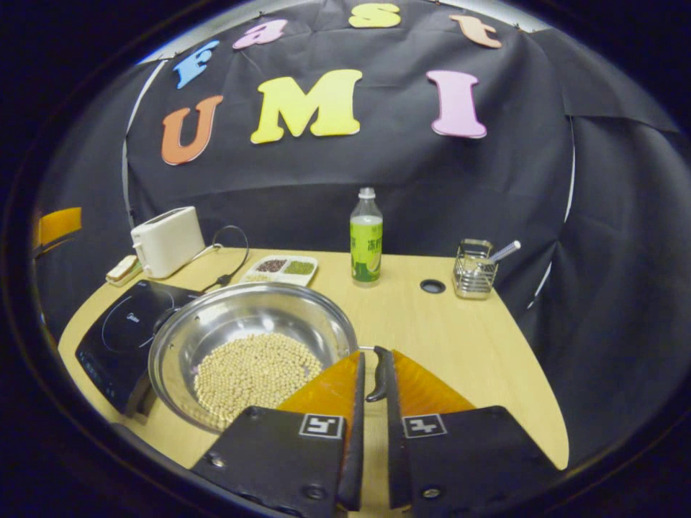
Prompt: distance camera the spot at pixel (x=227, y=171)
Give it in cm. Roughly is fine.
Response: 67 centimeters

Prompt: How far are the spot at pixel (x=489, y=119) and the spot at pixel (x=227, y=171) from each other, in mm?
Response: 870 millimeters

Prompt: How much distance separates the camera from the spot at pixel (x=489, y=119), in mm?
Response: 477 millimeters

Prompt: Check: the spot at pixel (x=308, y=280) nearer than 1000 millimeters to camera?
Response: yep

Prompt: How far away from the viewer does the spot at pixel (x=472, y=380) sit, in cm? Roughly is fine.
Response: 23 centimeters

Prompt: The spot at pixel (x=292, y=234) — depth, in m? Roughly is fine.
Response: 0.75 meters

